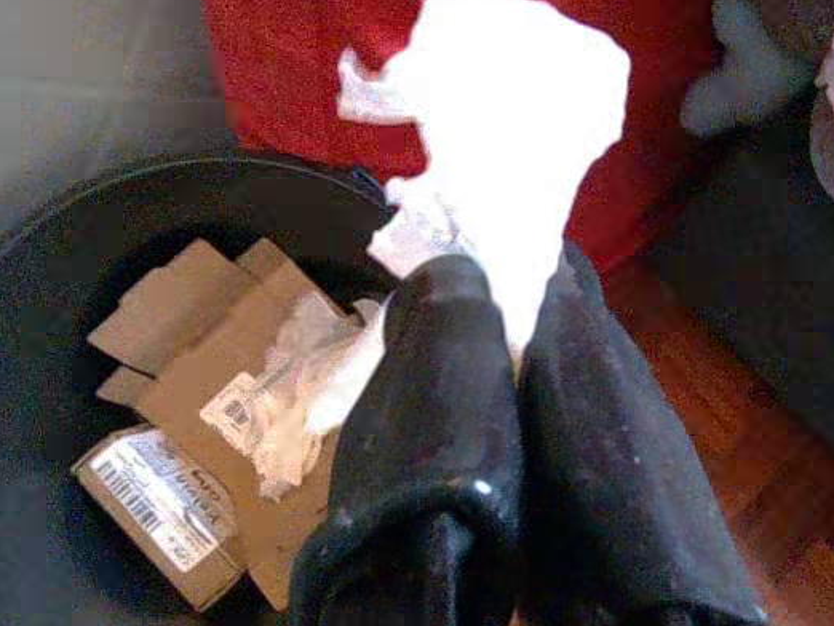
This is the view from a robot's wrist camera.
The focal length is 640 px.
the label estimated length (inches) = 4
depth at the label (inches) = 16
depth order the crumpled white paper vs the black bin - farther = black bin
